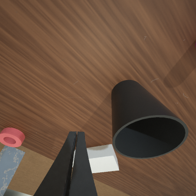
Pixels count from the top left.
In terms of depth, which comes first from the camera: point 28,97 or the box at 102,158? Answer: point 28,97
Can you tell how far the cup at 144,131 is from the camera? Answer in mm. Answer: 193 mm
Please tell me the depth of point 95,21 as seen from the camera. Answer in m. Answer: 0.160 m
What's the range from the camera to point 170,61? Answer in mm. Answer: 199 mm
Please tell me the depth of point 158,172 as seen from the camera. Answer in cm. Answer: 44.0 cm
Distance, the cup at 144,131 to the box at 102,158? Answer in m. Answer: 0.174 m
